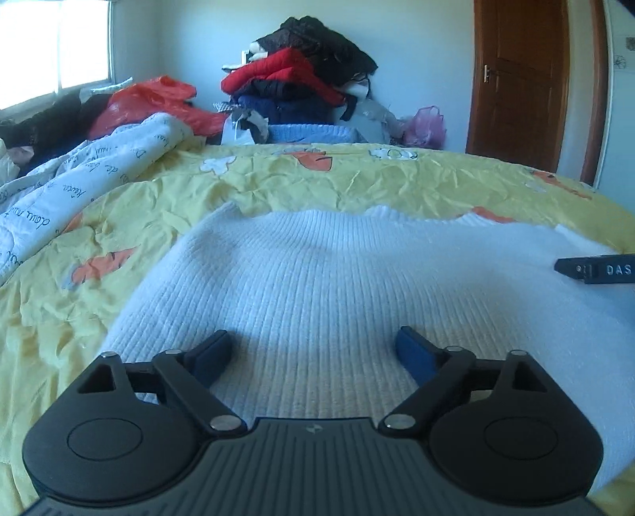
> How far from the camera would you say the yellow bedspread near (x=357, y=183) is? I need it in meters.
0.392 m
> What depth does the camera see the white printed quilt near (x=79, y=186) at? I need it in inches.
12.2 in
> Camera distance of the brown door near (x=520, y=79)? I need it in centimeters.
152.2 cm
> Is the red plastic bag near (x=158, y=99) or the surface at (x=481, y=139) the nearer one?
The red plastic bag near (x=158, y=99)
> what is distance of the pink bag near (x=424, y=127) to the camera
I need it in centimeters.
171.9 cm
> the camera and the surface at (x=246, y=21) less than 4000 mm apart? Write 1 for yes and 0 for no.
1
